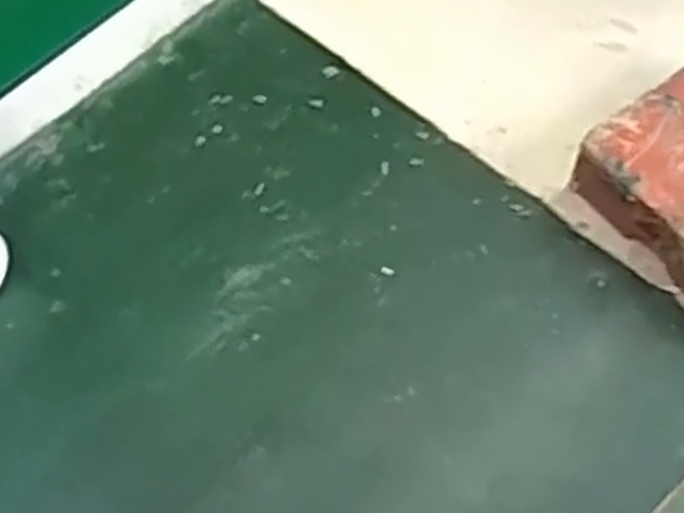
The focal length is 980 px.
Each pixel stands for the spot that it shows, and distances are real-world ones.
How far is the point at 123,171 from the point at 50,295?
3.54 inches

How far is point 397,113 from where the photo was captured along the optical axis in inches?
24.15

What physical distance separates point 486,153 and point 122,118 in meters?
0.221

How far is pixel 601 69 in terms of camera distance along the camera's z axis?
0.624m

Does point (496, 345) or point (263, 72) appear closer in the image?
point (496, 345)

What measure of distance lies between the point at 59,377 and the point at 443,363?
208 millimetres

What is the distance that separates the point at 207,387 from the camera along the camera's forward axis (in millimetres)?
519

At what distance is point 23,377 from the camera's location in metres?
0.530

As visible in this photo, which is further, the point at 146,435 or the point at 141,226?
the point at 141,226

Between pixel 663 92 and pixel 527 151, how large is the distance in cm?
8.1

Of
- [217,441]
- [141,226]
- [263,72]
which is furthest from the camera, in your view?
[263,72]

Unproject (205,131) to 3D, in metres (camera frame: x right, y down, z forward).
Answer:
(-0.083, -0.073, 0.608)

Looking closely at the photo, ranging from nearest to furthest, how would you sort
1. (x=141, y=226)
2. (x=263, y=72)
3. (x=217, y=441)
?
(x=217, y=441), (x=141, y=226), (x=263, y=72)

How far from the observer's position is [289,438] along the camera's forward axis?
0.500 meters

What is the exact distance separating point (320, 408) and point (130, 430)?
0.333ft

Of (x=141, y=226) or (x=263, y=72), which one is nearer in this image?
(x=141, y=226)

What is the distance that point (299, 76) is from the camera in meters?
0.627

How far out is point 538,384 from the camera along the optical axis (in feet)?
1.673

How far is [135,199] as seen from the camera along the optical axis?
0.583m

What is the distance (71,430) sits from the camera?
512 millimetres

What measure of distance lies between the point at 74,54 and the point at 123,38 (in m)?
0.033

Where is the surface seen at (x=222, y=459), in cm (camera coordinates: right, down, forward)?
(-6.2, 10.5, 49.6)

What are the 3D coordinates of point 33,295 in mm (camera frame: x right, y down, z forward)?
(-173, 23, 552)
